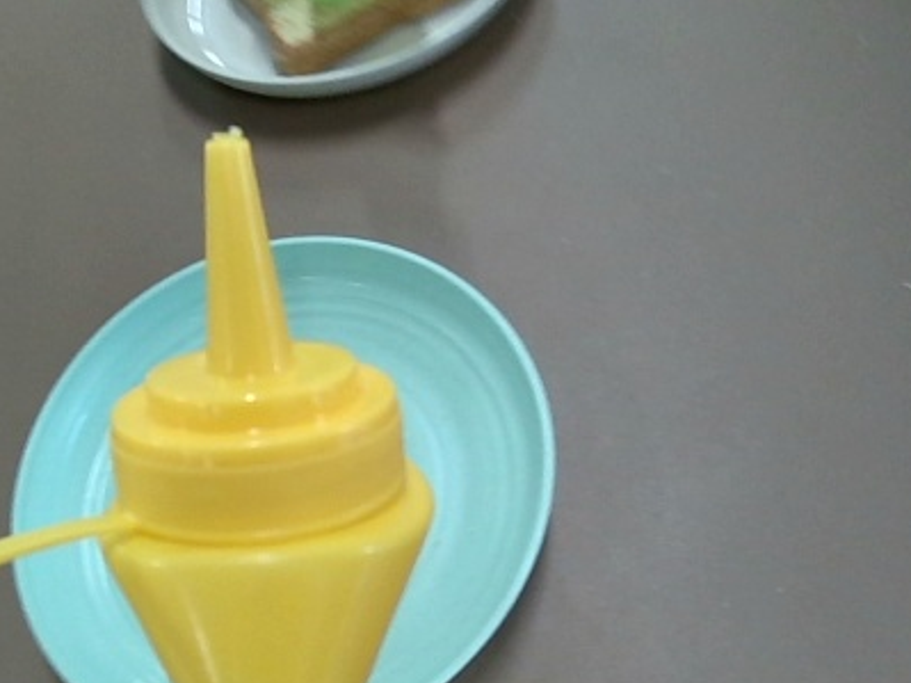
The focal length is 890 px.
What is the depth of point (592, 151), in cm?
37.1
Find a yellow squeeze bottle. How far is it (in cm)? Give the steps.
Pixel: (277, 501)
Edge pixels: (139, 617), (430, 514)
Apparent size = √((430 − 139)² + (617 − 514)²) = 309 px
Real size ≈ 4.0 cm
Depth = focal length × real size ÷ apparent size = 890 × 4.0 ÷ 309 = 11.5 cm
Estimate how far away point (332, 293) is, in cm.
35.3
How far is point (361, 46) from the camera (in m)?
0.414
